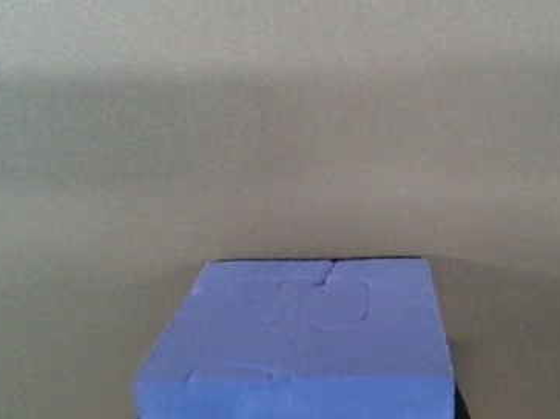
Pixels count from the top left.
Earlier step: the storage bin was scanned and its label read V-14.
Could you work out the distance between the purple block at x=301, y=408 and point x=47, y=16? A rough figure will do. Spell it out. One hundred seventeen millimetres.
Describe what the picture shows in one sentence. A purple-blue block with creases and a small crack on its surface sits at the bottom of the view against a plain greyish-beige surface.
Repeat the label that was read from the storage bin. V-14
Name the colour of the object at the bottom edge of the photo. Purple-blue
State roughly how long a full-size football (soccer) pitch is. A full-size football pitch is usually about 100 to 110 metres long.
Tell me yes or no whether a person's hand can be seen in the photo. No, no hand is visible.
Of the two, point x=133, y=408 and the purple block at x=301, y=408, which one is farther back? Point x=133, y=408.
